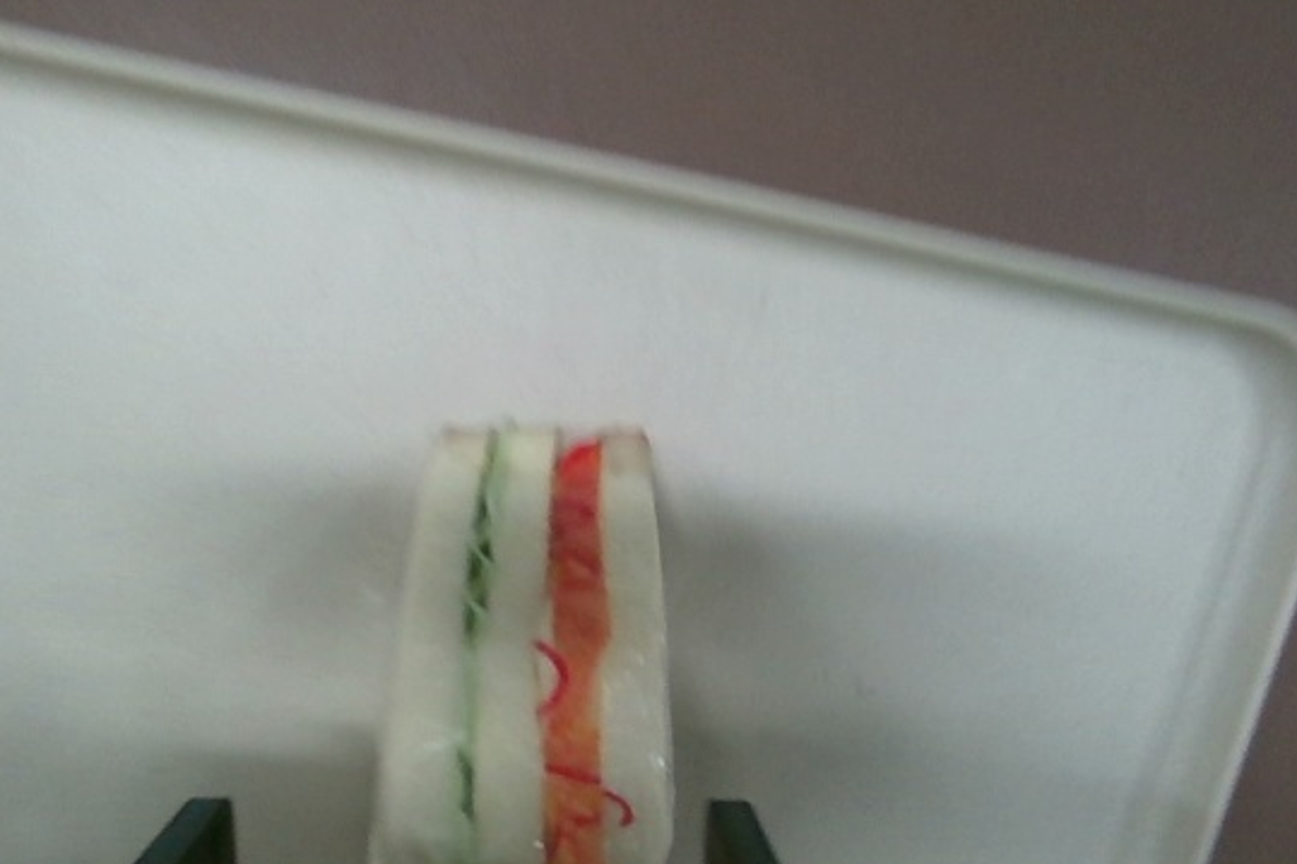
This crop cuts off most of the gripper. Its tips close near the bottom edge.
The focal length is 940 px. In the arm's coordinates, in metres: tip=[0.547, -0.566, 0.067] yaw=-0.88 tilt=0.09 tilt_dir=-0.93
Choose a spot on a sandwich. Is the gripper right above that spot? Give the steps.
Sandwich: at (520, 756)
Going straight down, the gripper lands at: (476, 823)
Error right in the picture ≈ 0.007 m
Error up in the picture ≈ 0.018 m
Picture right, in the arm's axes = (cos(yaw), sin(yaw)) = (cos(-0.88), sin(-0.88)) = (0.637, -0.771)
Picture up, in the arm's axes = (-sin(yaw), cos(yaw)) = (0.771, 0.637)
Move = error right × picture right + error up × picture up = 0.007 × (0.637, -0.771) + 0.018 × (0.771, 0.637) = (0.018, 0.006) m
Goal = tip + move = (0.547, -0.566) + (0.018, 0.006) = (0.565, -0.560) m
Distance to move = √(0.018² + 0.006²) = 0.019 m
Lined up (within 0.02 m)? 0.019 < 0.02, so yes
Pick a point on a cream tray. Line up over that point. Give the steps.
Cream tray: at (85, 417)
Going straight down, the gripper lands at: (476, 823)
Error right in the picture ≈ -0.082 m
Error up in the picture ≈ 0.069 m
Picture right, in the arm's axes = (cos(yaw), sin(yaw)) = (cos(-0.88), sin(-0.88)) = (0.637, -0.771)
Picture up, in the arm's axes = (-sin(yaw), cos(yaw)) = (0.771, 0.637)
Move = error right × picture right + error up × picture up = -0.082 × (0.637, -0.771) + 0.069 × (0.771, 0.637) = (0.001, 0.107) m
Goal = tip + move = (0.547, -0.566) + (0.001, 0.107) = (0.548, -0.459) m
Distance to move = √(0.001² + 0.107²) = 0.107 m
Already lined up (within 0.02 m)? 0.107 ≥ 0.02, so no
